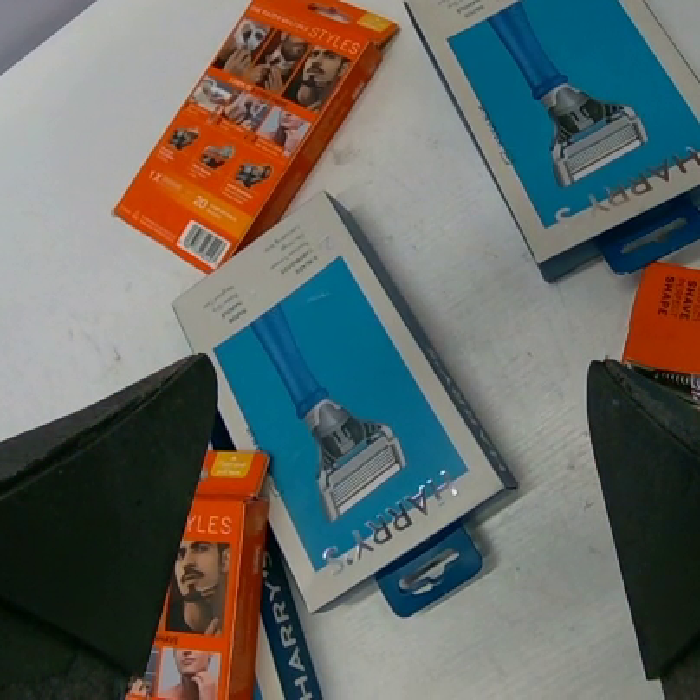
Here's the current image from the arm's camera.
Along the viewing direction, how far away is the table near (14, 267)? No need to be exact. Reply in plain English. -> The table sits about 19 inches away.
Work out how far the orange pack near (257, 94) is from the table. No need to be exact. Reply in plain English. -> About 9 inches, straight-line.
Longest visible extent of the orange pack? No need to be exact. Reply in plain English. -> It measures roughly 8 inches.
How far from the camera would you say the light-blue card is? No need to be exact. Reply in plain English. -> The camera is 13 inches from the light-blue card.
